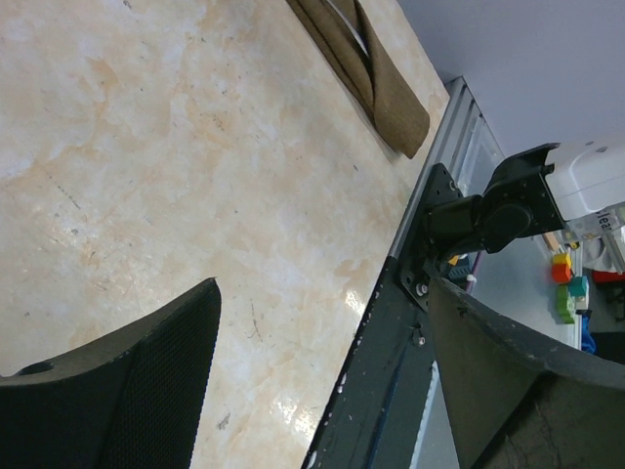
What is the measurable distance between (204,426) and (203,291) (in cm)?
17.0

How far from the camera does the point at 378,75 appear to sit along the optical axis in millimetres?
433

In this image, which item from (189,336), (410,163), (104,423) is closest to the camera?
(104,423)

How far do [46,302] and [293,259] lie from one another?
0.571 ft

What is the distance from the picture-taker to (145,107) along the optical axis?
27.5 cm

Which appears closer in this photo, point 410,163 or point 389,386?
point 389,386

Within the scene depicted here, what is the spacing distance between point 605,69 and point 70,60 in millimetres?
666

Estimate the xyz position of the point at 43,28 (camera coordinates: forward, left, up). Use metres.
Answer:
(0.240, 0.152, 0.116)

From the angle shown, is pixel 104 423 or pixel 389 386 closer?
pixel 104 423

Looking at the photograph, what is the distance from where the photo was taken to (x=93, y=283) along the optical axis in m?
0.233

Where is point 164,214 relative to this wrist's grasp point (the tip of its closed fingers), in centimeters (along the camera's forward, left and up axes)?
(12.2, 9.8, 3.2)

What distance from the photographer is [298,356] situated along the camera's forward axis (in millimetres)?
326

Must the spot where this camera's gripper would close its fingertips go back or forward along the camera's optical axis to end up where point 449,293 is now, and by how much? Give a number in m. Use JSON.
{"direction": "back", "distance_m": 0.025}

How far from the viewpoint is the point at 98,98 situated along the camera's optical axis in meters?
0.255

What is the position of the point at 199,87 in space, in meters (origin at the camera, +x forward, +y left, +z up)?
(0.309, 0.082, 0.107)

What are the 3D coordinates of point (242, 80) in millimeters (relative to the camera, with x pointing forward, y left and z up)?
(340, 56, 124)

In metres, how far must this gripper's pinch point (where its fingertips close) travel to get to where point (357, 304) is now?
0.246

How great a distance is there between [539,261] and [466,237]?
0.399m

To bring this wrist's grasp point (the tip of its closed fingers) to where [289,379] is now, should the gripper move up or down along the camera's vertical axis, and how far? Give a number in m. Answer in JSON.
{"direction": "down", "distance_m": 0.089}

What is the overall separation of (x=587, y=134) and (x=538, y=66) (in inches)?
5.64

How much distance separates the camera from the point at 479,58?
2.095 feet

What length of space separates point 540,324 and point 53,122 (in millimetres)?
736

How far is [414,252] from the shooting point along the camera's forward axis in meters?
0.455

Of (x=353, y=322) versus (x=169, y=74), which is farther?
(x=353, y=322)

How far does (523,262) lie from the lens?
0.700 m

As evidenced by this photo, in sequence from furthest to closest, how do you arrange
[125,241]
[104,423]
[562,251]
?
[562,251], [125,241], [104,423]

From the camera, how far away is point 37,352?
0.210 metres
